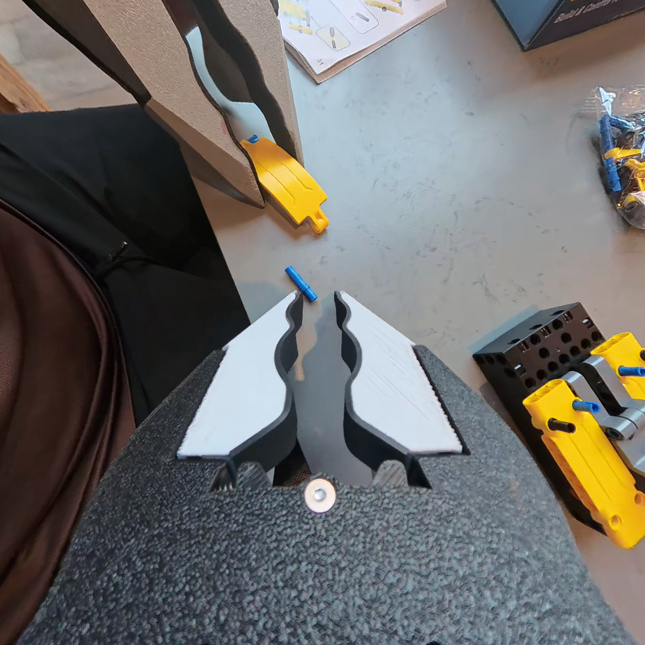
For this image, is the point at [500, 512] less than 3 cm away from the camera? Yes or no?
no
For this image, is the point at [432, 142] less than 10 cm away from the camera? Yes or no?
no
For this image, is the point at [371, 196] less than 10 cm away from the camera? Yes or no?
no
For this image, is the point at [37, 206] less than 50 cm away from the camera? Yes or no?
yes
